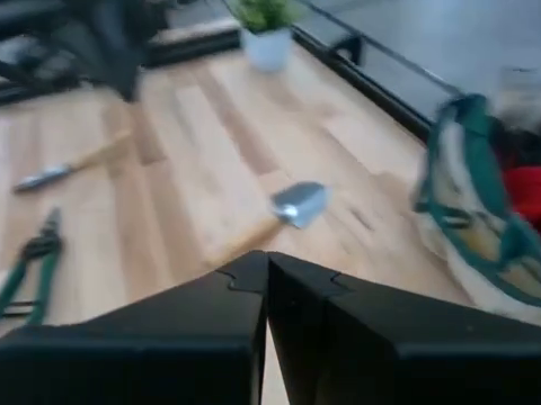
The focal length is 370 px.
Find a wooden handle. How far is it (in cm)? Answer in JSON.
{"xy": [269, 226], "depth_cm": 39.7}
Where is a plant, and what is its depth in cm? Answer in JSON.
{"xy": [259, 20], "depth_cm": 57.5}
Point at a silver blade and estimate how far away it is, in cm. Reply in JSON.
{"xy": [300, 203], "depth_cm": 41.5}
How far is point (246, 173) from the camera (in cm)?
46.6
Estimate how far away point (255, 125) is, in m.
0.539
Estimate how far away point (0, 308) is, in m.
0.346
